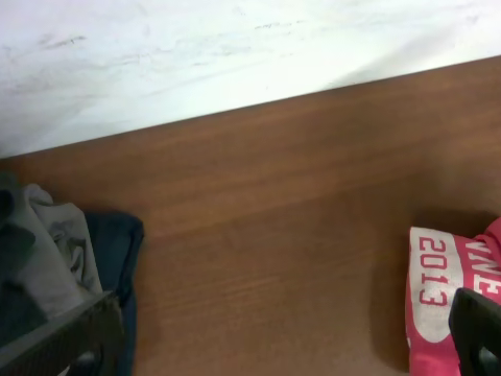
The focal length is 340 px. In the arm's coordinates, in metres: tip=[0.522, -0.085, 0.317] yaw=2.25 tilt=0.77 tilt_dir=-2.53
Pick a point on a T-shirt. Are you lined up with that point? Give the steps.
T-shirt: pixel (497, 277)
Spot straight below the gripper: (269, 301)
Offset right in the image: about 0.243 m
Offset up in the image: about 0.027 m
Image right, in the arm's axes = (cos(yaw), sin(yaw)) = (cos(2.25), sin(2.25)) = (-0.628, 0.778)
Image up, in the arm's axes = (-sin(yaw), cos(yaw)) = (-0.778, -0.628)
Move = offset right * image right + offset up * image up = 0.243 * (-0.628, 0.778) + 0.027 * (-0.778, -0.628) = (-0.174, 0.172) m
Target = tip + move = (0.522, -0.085) + (-0.174, 0.172) = (0.348, 0.087) m
Distance to move = sqrt((-0.174)^2 + 0.172^2) = 0.245 m
Lined up (within 0.02 m)? 0.245 >= 0.02, so no
